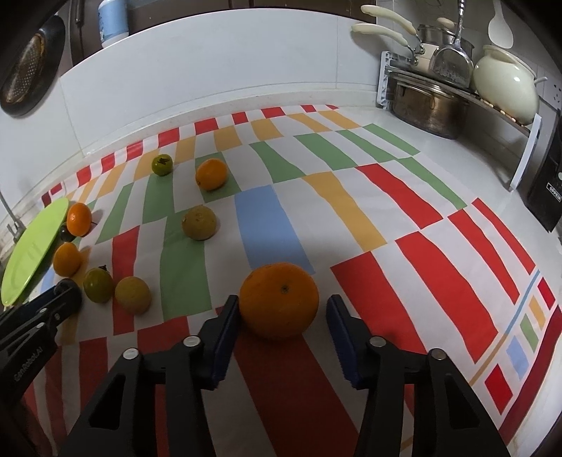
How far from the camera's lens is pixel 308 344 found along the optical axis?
0.111m

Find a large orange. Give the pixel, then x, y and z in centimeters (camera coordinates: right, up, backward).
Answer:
[279, 300], at (-0.2, -2.7, -9.8)

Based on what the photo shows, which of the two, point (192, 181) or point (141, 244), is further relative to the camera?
point (192, 181)

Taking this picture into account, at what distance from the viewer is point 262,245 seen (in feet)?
0.523

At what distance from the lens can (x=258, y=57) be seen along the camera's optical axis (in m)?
0.308

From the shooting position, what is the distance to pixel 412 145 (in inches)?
10.77

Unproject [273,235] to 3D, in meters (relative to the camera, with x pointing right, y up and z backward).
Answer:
(-0.008, 0.005, -0.166)

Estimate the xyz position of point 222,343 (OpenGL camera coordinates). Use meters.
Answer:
(-0.026, -0.042, -0.081)

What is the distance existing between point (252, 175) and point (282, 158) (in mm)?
50

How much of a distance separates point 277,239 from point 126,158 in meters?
0.365

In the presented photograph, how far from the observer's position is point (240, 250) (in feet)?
0.518

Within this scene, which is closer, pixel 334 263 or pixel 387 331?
pixel 387 331

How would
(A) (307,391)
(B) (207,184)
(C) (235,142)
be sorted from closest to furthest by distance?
(A) (307,391)
(B) (207,184)
(C) (235,142)

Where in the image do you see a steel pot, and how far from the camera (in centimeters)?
(427, 105), 31.9 centimeters

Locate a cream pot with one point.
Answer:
(506, 83)

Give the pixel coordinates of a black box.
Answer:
[548, 183]

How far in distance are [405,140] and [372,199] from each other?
8.27 inches

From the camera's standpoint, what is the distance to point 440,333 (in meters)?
0.105

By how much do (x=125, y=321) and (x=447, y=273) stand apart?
0.246m

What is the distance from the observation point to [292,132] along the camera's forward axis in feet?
1.014

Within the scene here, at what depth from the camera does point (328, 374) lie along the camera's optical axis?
3.89 inches
